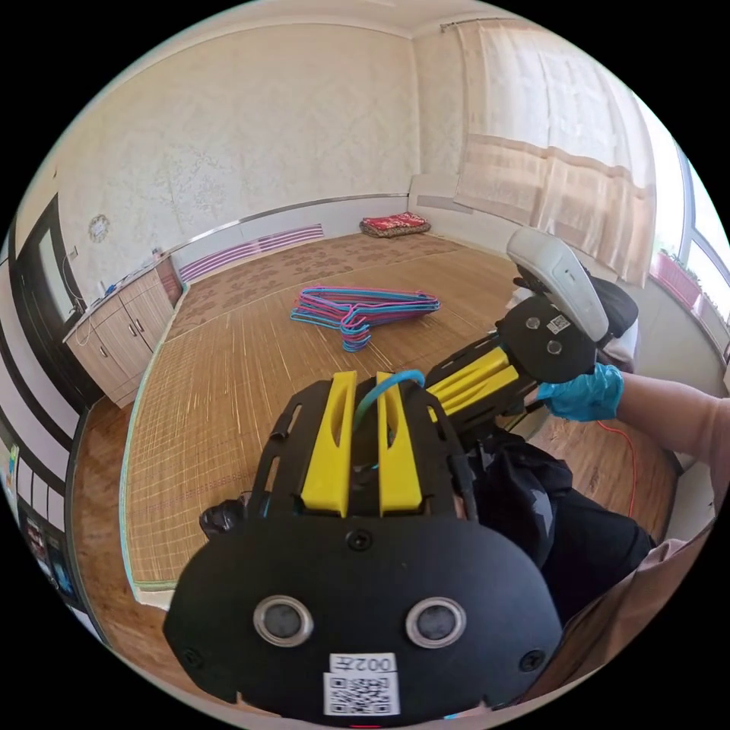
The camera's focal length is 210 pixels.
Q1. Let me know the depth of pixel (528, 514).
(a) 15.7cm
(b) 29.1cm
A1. (b) 29.1cm

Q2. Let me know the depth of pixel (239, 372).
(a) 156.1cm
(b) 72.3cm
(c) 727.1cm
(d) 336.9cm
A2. (b) 72.3cm

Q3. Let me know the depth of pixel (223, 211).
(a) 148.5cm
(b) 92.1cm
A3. (a) 148.5cm

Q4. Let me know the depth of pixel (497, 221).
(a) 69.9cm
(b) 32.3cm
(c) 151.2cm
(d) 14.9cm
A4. (c) 151.2cm

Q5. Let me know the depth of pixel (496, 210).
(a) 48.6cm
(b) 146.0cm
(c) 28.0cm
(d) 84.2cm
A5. (b) 146.0cm

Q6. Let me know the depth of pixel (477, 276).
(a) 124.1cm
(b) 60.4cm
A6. (a) 124.1cm

